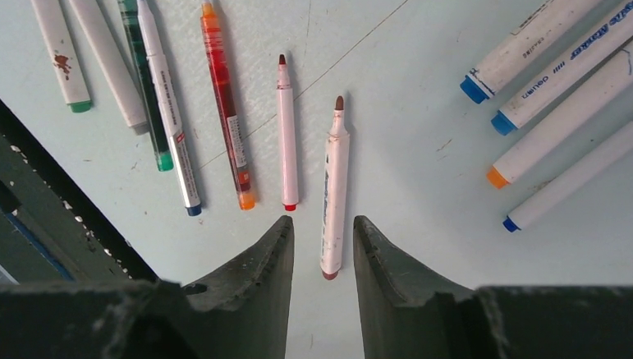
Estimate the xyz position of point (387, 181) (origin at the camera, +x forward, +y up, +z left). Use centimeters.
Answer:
(19.5, -0.1, -4.0)

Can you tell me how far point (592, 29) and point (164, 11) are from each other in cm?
20.5

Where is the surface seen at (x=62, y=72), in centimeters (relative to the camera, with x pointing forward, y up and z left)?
(21.4, 6.4, 15.2)

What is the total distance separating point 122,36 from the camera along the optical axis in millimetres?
206

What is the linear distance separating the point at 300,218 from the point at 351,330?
9.2 cm

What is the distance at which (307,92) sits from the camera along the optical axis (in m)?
0.19

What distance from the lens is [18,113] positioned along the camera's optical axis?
25.1 cm

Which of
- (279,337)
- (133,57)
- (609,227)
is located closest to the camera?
(279,337)

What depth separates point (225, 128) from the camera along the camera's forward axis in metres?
0.20

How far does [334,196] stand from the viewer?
19.7cm

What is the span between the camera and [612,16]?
0.444ft

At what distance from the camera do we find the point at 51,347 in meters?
0.03

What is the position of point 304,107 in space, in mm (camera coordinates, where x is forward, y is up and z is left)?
(192, 39, 7)

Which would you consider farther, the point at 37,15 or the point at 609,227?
the point at 37,15

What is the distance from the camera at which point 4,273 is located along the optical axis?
32.3cm

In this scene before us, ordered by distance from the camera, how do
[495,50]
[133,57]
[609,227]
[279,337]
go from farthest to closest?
[133,57]
[609,227]
[495,50]
[279,337]

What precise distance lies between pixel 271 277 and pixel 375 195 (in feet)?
0.37

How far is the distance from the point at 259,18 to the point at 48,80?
15.7cm

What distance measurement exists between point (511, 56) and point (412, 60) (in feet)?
0.14

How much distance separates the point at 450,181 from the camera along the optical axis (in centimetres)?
18.6

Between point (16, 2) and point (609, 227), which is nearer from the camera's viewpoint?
point (609, 227)

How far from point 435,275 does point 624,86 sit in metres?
0.13

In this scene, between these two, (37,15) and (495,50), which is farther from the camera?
(37,15)
